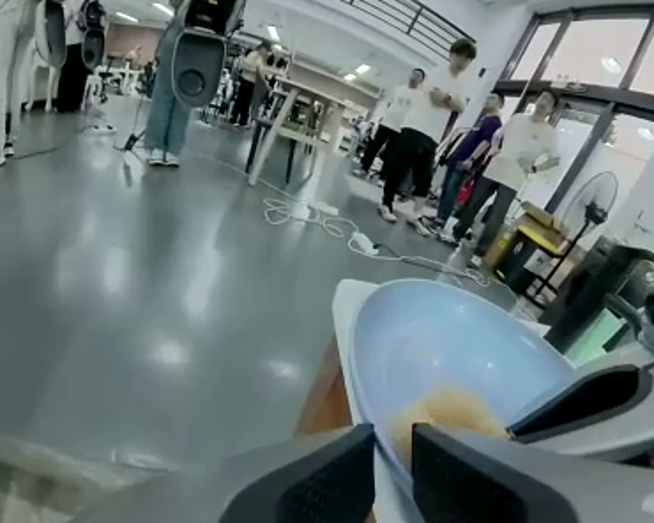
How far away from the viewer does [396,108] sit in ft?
10.323

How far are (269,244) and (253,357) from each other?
0.651 metres

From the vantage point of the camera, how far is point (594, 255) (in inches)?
48.52

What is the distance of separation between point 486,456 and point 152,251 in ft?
3.909

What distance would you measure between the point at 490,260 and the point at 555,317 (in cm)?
95.0

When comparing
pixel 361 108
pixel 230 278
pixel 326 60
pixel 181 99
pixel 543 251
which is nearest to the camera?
pixel 230 278

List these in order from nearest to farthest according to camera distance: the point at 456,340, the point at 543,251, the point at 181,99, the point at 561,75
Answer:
the point at 456,340
the point at 181,99
the point at 543,251
the point at 561,75

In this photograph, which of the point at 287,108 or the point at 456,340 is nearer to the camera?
the point at 456,340

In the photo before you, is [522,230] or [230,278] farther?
[522,230]

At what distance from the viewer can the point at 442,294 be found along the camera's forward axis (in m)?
0.212

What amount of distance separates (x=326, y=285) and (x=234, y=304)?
402 millimetres

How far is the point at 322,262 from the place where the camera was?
4.306 feet

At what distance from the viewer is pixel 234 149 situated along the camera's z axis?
2.581 meters

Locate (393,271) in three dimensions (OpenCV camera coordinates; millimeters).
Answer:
(371, 51, 1480)

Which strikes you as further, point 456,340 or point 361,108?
point 361,108

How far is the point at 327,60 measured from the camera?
592.7 cm

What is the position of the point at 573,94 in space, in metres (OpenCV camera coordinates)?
(3.003, -2.375, 2.326)

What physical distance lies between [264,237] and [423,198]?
1569 mm

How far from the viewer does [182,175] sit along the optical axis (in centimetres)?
167.0

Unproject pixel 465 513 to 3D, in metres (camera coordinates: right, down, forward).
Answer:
(0.041, 0.082, 0.056)

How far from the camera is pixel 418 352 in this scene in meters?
0.177

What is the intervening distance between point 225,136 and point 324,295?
2.632m

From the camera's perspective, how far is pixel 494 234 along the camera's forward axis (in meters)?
1.937
